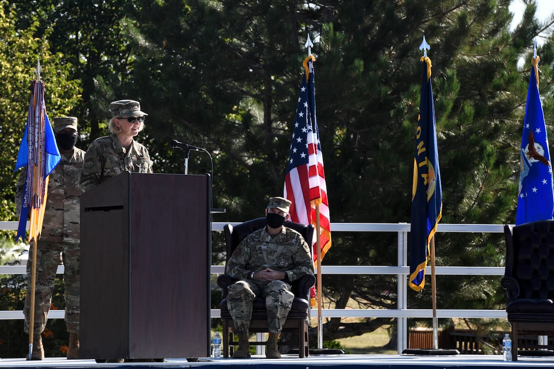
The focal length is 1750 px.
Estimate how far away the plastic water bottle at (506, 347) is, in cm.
1418.7
